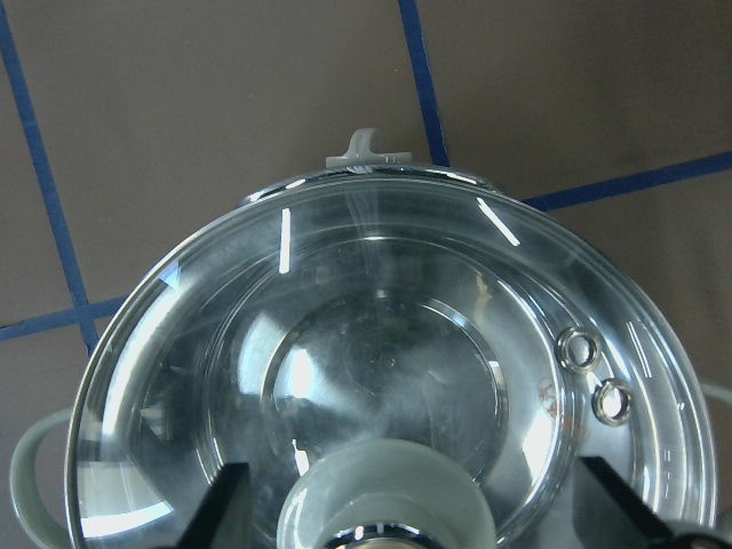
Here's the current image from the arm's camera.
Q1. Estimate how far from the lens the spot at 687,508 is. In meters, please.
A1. approximately 0.191 meters

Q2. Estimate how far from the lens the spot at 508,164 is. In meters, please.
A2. approximately 0.312 meters

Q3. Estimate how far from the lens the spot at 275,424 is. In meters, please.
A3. approximately 0.285 meters

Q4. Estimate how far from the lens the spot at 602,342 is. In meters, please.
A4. approximately 0.205 meters

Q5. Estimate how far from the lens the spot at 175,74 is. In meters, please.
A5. approximately 0.315 meters

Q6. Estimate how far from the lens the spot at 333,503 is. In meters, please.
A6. approximately 0.163 meters

